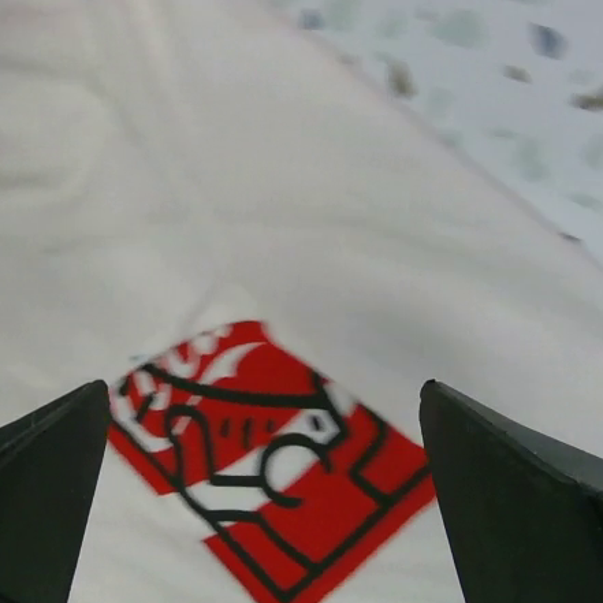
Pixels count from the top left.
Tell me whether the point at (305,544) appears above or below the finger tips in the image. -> below
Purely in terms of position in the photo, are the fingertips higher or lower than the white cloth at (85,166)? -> lower
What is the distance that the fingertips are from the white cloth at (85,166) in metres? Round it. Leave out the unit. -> 0.21
